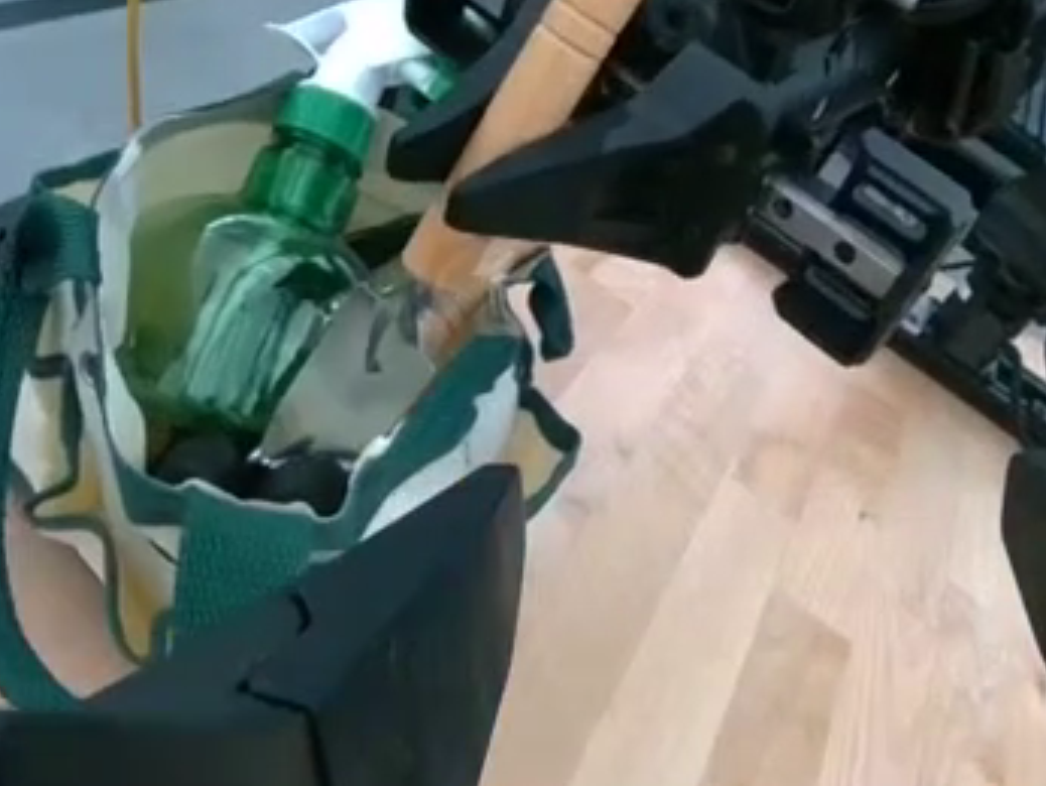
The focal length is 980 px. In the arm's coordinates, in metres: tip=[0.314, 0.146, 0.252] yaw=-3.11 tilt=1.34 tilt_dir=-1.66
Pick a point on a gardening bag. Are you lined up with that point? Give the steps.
Gardening bag: pixel (267, 464)
Where the gripper would land, going straight down: below the image
Gap right in the image ≈ -0.056 m
Gap up in the image ≈ 0.107 m
Image right, in the arm's axes = (cos(yaw), sin(yaw)) = (cos(-3.11), sin(-3.11)) = (-1.000, -0.032)
Image up, in the arm's axes = (-sin(yaw), cos(yaw)) = (0.032, -1.000)
Move = gap right × image right + gap up × image up = -0.056 × (-1.000, -0.032) + 0.107 × (0.032, -1.000) = (0.059, -0.105) m
Goal = tip + move = (0.314, 0.146) + (0.059, -0.105) = (0.373, 0.041) m
Distance to move = √(0.059² + (-0.105)²) = 0.120 m
Lined up (within 0.02 m)? 0.120 ≥ 0.02, so no
